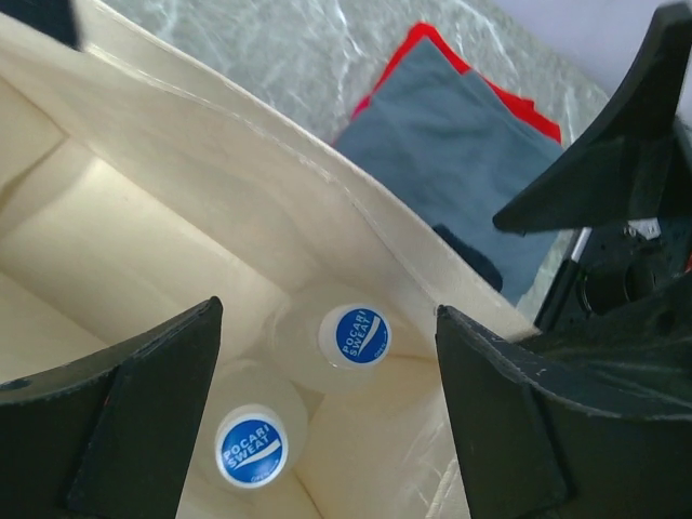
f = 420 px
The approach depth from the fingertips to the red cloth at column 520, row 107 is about 34 centimeters.
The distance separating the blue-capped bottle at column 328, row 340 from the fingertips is 5 centimeters.
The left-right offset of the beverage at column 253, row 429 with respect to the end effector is 3 centimeters to the left.
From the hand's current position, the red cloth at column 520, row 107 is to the right.
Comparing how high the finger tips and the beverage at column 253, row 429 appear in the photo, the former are higher.
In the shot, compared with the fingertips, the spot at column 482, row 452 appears lower.
